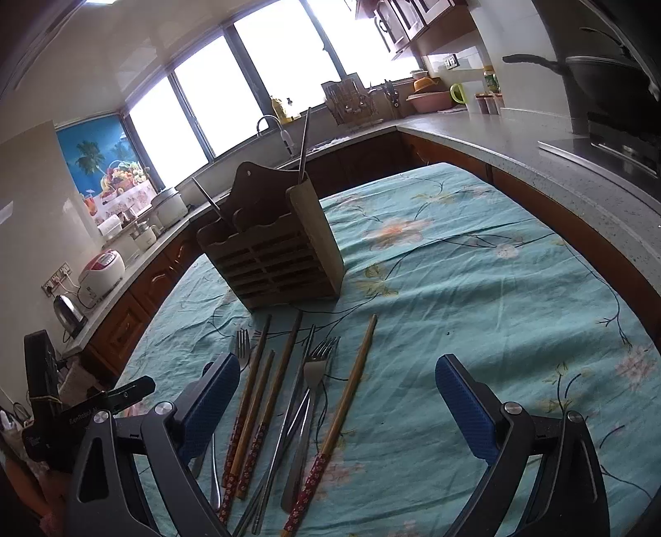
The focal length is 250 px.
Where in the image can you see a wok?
[612, 87]

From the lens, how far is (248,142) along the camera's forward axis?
1.71 metres

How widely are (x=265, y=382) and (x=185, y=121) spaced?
245.4 cm

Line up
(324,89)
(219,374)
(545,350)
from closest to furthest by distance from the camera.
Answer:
(219,374), (545,350), (324,89)

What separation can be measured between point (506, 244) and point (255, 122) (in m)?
2.14

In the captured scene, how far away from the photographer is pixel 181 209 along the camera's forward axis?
5.764 ft

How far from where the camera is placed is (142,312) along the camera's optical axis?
100.2cm

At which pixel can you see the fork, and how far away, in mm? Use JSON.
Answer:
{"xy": [312, 380], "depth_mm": 213}

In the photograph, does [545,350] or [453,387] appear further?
[545,350]

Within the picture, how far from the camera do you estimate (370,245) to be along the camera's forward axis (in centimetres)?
36.3

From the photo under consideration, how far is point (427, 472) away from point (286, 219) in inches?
9.78

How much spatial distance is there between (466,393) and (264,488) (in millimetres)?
174

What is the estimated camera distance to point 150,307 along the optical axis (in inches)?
41.64

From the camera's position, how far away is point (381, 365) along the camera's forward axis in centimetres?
20.8

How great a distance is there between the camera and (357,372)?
0.21 metres

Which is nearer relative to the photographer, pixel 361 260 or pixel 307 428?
pixel 307 428

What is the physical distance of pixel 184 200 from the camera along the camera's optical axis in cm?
195.9

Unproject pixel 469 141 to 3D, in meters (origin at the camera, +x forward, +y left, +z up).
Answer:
(0.452, -0.304, 0.320)

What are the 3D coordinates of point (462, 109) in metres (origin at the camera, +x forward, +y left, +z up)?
(1.018, -0.694, 0.950)
